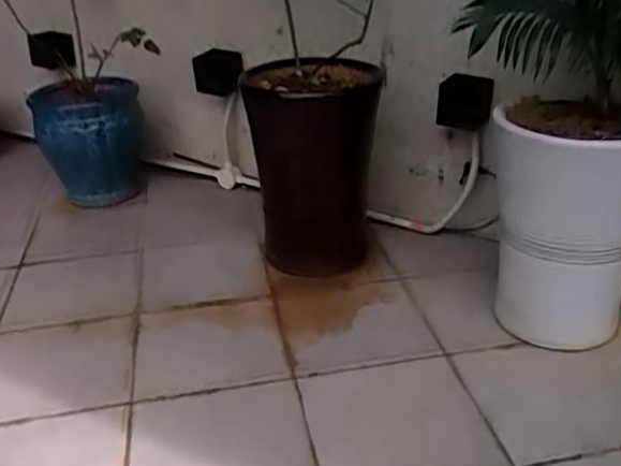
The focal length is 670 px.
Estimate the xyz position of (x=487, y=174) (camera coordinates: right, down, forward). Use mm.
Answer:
(405, -134, 1525)

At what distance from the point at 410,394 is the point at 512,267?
0.308 m

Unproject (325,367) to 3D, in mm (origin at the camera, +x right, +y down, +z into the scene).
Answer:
(29, 262, 1305)

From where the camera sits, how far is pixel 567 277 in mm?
1242

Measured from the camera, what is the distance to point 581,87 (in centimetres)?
126.1

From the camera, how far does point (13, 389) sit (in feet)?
4.212

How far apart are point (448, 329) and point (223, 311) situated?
1.564 feet

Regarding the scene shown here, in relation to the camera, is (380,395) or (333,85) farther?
(333,85)

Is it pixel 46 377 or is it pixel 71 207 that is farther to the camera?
pixel 71 207

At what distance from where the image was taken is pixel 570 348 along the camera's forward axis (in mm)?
1269

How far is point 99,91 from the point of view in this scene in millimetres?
1862

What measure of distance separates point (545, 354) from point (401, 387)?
296mm

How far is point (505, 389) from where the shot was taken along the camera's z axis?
1240 mm

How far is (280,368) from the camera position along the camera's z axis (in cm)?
125.5

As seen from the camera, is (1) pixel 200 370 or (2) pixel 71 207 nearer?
(1) pixel 200 370

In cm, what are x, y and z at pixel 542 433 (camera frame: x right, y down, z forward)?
(41.9, 36.2, 120.4)

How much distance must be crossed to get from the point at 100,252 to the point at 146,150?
443 millimetres

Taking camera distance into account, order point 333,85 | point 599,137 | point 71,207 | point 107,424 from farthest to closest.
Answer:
point 71,207 → point 333,85 → point 107,424 → point 599,137

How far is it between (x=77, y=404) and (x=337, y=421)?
1.521 feet

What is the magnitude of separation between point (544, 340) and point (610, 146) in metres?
0.406

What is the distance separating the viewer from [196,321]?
55.79 inches

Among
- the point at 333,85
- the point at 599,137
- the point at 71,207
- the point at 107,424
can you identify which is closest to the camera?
the point at 599,137

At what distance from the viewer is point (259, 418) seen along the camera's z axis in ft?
3.842
